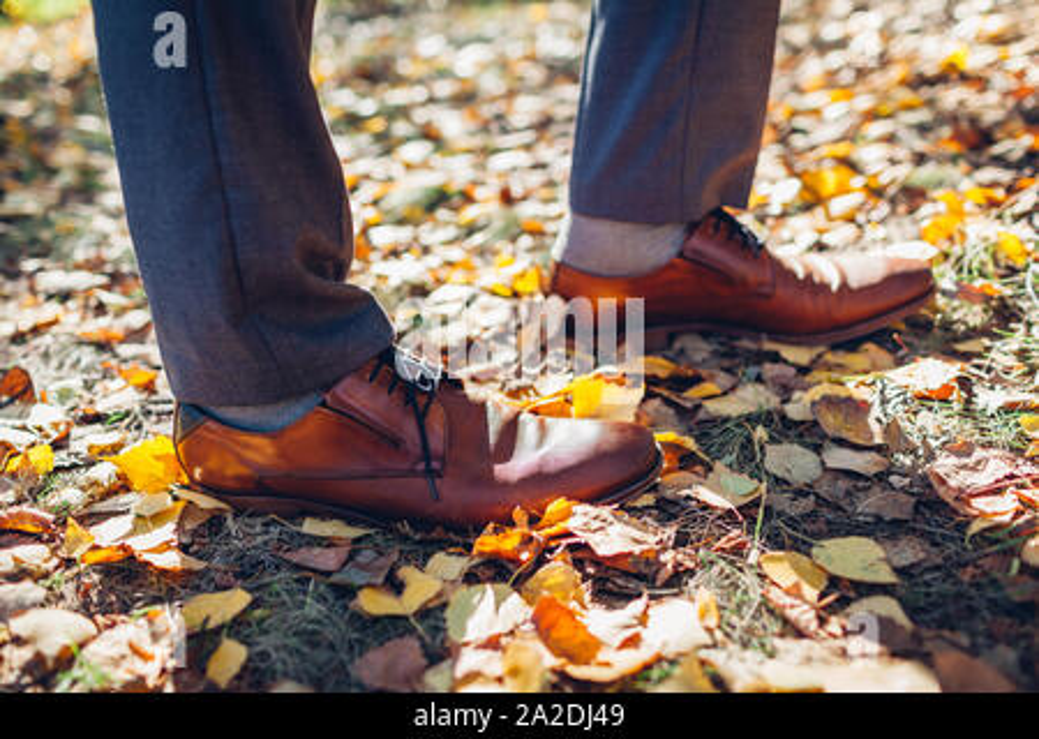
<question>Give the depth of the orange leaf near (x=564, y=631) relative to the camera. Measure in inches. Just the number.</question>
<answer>21.6</answer>
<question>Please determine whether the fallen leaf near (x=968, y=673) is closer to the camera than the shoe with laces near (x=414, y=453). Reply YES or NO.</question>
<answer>YES</answer>
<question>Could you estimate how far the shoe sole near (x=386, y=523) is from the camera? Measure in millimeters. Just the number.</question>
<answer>640</answer>
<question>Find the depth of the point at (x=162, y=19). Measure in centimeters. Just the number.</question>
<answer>51.2</answer>
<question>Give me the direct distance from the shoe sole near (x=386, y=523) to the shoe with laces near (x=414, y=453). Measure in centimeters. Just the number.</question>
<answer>5.0</answer>
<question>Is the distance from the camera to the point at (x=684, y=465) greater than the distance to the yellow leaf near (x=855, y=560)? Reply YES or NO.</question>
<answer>YES</answer>
